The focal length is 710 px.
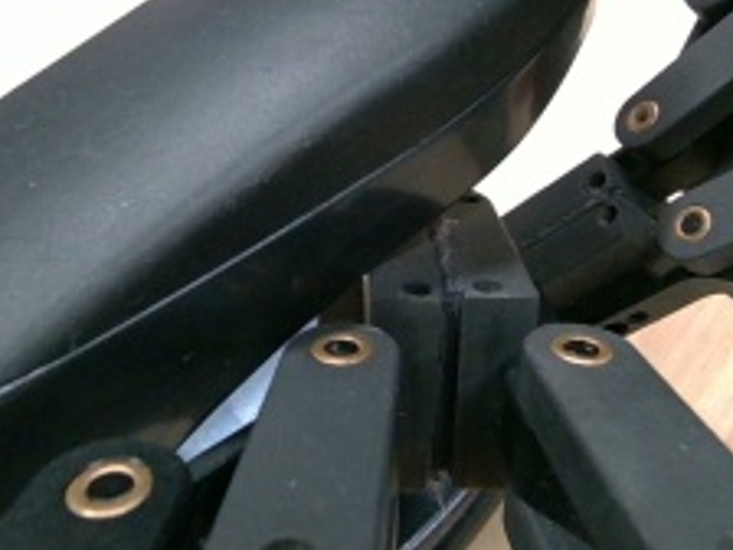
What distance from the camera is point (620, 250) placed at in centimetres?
10.1

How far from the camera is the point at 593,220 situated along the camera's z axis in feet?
0.345

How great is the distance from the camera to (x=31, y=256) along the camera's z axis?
63 mm

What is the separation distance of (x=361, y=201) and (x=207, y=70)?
0.86 inches

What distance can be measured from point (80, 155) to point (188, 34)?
0.017 meters

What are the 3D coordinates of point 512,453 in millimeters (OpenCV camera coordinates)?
(15, 19, 75)

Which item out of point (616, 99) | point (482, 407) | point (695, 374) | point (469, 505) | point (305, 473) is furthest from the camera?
point (616, 99)

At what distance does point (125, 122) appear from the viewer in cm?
6.9

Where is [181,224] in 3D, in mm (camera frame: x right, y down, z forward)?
(-16, -4, 61)

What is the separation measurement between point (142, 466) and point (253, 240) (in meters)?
0.021

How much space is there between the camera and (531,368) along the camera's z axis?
67 millimetres

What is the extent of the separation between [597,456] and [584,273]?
2.14 inches

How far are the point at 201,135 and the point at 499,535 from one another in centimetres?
9.5

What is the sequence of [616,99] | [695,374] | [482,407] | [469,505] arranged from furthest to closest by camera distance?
1. [616,99]
2. [695,374]
3. [469,505]
4. [482,407]

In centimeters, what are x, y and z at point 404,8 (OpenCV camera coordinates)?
(0.4, -2.6, 6.8)

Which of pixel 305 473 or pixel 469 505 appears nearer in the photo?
pixel 305 473

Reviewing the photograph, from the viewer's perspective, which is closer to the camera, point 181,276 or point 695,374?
point 181,276

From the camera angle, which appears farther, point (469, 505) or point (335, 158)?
point (469, 505)

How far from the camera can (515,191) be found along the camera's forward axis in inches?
7.26

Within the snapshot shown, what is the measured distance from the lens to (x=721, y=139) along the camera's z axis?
10.2 centimetres

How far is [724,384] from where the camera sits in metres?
0.146

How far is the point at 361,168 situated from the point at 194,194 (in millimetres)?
15

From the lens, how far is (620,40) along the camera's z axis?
229 millimetres
